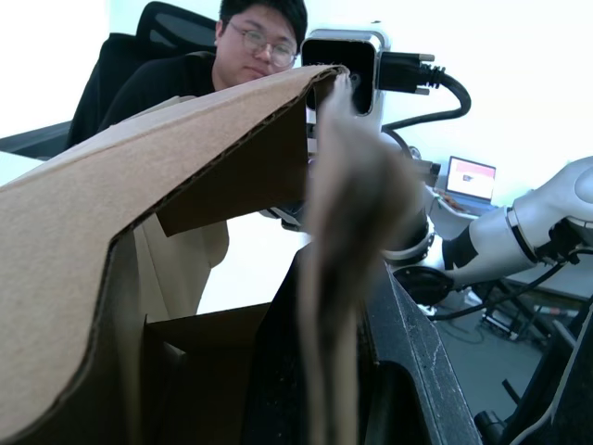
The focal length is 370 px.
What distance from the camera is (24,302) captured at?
7.1cm

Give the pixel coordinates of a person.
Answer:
(260, 46)

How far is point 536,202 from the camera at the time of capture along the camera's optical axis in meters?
0.331

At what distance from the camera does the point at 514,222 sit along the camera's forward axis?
34.2 cm

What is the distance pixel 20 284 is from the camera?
73 millimetres

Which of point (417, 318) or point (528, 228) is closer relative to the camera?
point (417, 318)

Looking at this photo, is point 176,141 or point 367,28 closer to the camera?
point 176,141

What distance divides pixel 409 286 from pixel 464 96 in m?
0.233

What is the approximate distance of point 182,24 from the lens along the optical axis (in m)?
0.920

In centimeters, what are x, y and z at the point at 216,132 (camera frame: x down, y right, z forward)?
(-1.5, -1.3, 6.1)

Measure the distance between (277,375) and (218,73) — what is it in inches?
36.38

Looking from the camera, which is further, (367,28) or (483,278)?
(483,278)

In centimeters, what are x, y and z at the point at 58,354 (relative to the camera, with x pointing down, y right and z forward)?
(2.5, -4.4, 6.7)

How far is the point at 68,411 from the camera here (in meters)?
0.068

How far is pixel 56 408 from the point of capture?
0.064 meters

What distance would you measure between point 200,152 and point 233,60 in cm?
90.5

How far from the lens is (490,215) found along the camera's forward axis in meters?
0.368

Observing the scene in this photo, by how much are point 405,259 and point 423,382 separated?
1.037 ft
